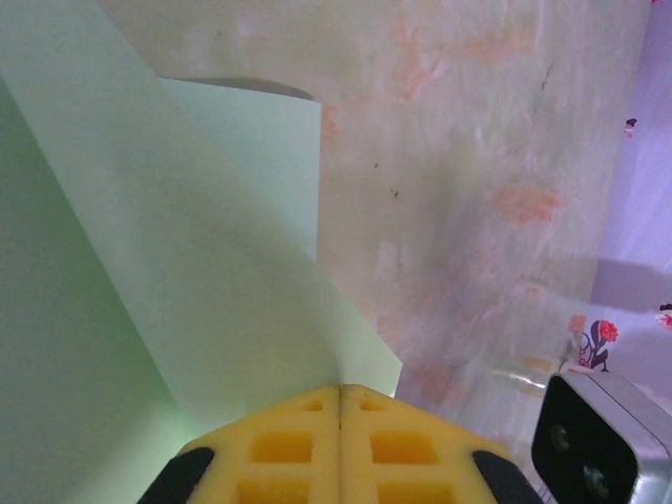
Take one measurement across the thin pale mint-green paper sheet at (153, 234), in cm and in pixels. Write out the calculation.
Real size: about 3.2 cm
Opposite edges: (108, 273), (232, 168)
Size in pixels = sqrt((232 - 108)^2 + (273 - 168)^2) = 162 px
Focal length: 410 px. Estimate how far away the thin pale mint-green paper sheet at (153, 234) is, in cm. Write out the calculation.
Distance from the camera = focal length * real size / size in pixels = 410 * 3.2 / 162 = 8.1 cm
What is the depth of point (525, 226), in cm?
28.0
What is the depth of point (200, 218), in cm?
8.2
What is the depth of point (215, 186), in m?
0.082
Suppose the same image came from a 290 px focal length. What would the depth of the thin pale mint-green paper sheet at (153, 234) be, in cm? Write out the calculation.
Distance from the camera = focal length * real size / size in pixels = 290 * 3.2 / 162 = 5.7 cm
